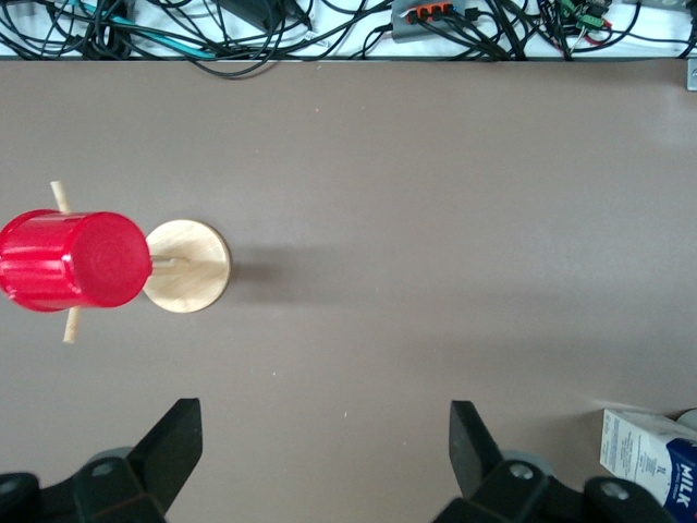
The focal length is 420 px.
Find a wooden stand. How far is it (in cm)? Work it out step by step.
Pixel: (187, 267)
Edge pixels: (184, 313), (192, 220)
Apparent size = √((192 − 184)² + (313 − 220)²) = 93 px
Real size ≈ 12.5 cm
Distance from the camera = focal length × real size / apparent size = 420 × 12.5 / 93 = 56.5 cm
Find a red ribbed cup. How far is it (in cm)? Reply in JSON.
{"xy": [71, 263], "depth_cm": 26.0}
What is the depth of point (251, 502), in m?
0.56
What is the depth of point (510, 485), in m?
0.10
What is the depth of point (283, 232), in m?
0.56
